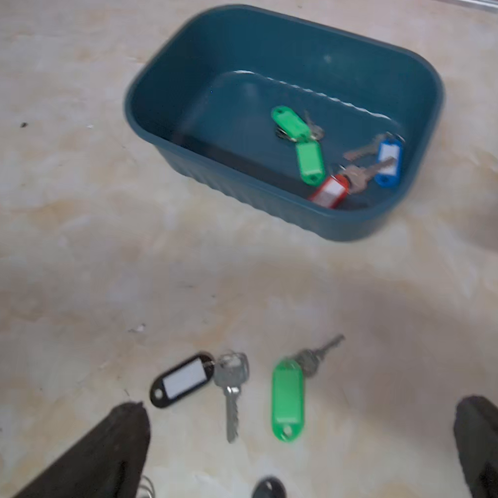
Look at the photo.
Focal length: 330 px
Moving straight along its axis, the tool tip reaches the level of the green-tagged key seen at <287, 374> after 11.0 centimetres.
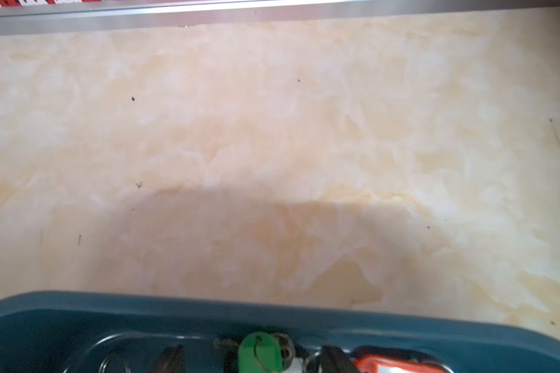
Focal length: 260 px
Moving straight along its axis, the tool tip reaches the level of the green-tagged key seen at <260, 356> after 2.4 centimetres.
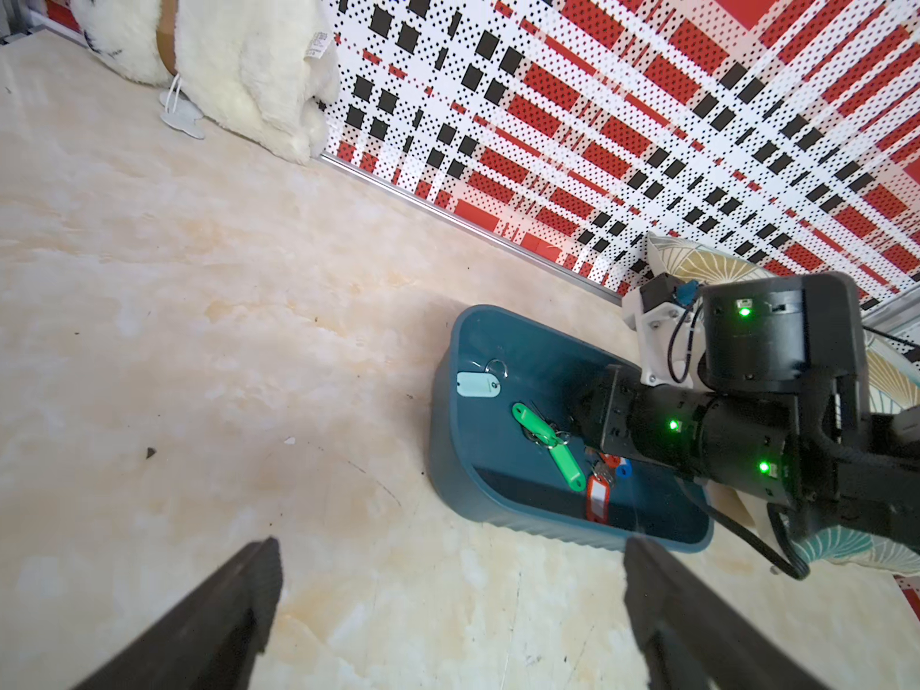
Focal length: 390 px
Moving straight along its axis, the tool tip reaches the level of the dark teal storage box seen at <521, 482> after 18.1 centimetres.
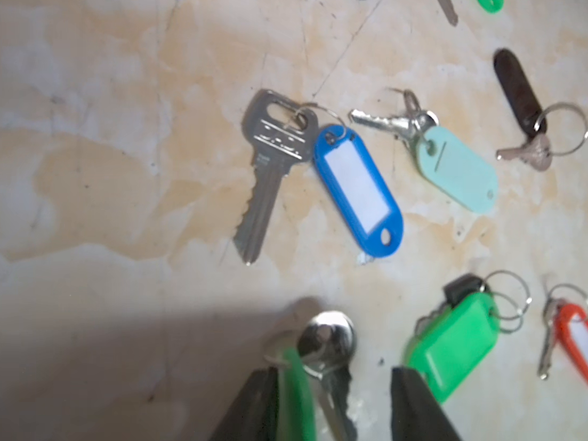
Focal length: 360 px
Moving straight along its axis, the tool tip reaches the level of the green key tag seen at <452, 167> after 8.1 centimetres.
